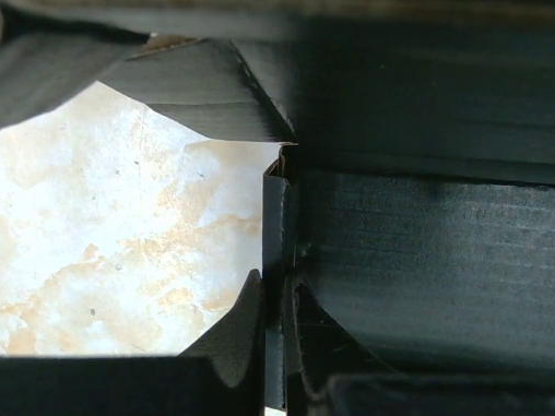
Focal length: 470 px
When the spot at pixel 226,241 and the spot at pixel 380,91 are compared by camera distance, the farther is the spot at pixel 226,241.
When the spot at pixel 469,371 and the spot at pixel 292,329 are compared by camera distance, the farther is the spot at pixel 469,371.
When the spot at pixel 212,97 and the spot at pixel 195,282 are compared by camera distance, the farther is the spot at pixel 195,282.
Seen from the camera, the spot at pixel 546,345 lies at a depth of 15.4 centimeters.
A string stretched from the spot at pixel 469,371 to the spot at pixel 212,97 would measure 13.2 centimeters.
The distance of the spot at pixel 380,91 from the spot at pixel 226,241 is about 10.1 centimeters.
